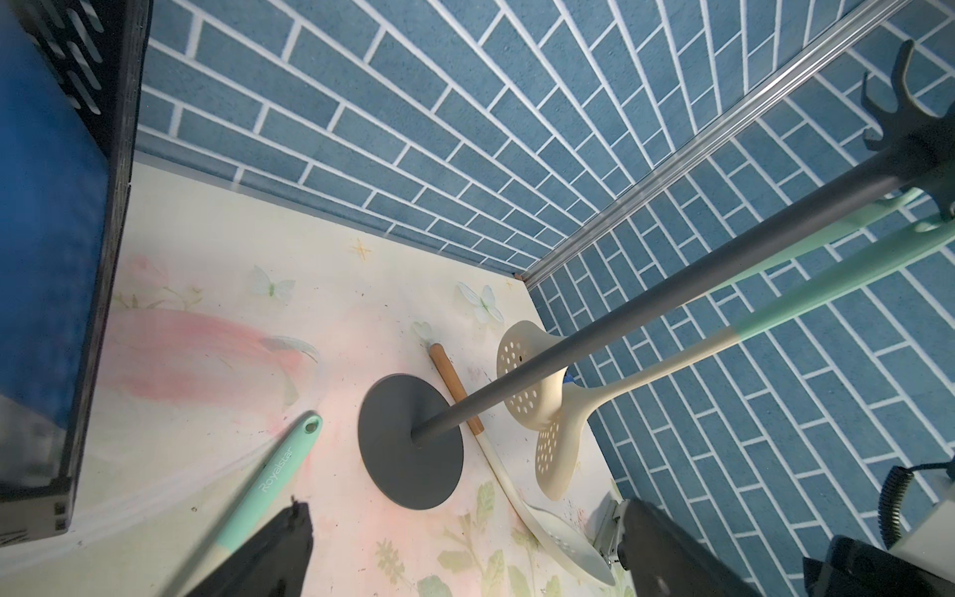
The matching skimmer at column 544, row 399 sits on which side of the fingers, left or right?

Going by the photo, right.

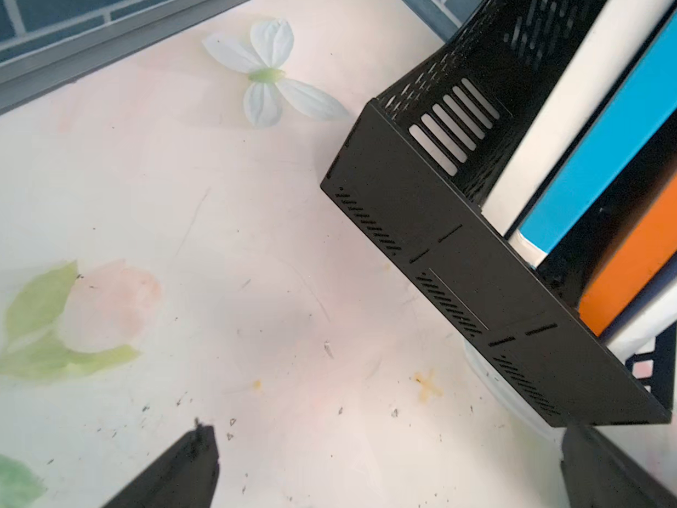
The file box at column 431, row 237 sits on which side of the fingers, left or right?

Going by the photo, right.

